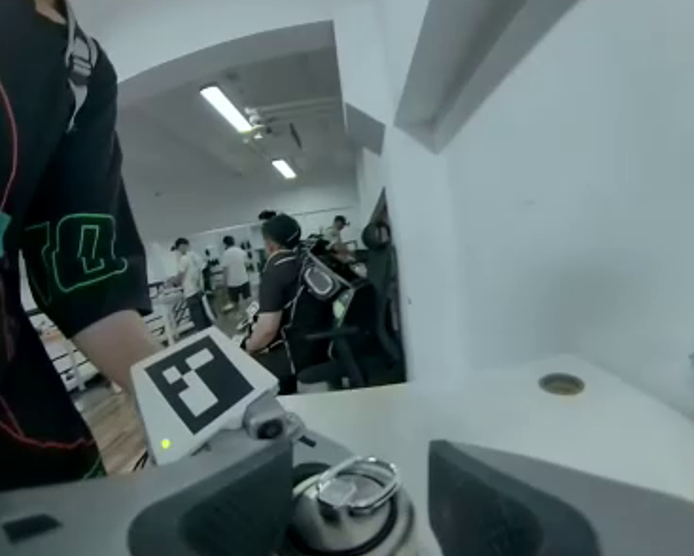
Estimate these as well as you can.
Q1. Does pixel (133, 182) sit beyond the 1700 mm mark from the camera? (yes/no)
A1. yes

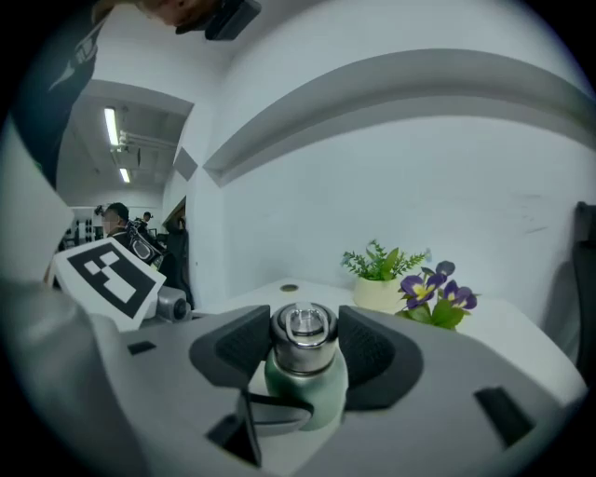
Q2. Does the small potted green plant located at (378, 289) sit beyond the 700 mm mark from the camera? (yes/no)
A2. no

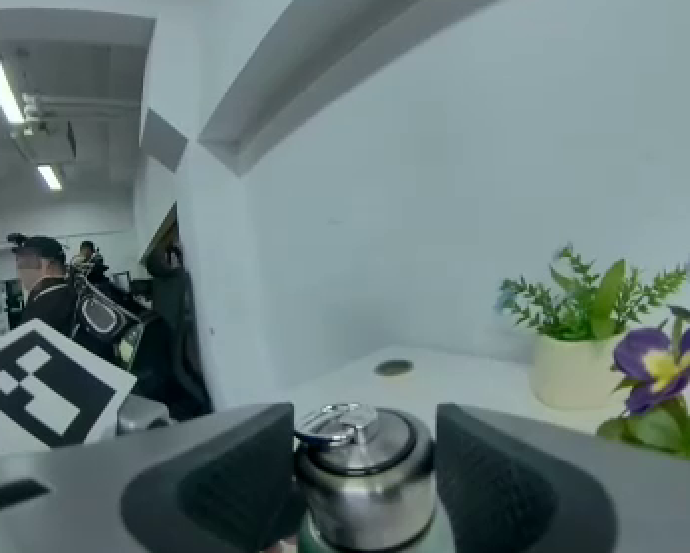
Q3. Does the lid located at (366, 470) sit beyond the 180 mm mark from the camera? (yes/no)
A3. no

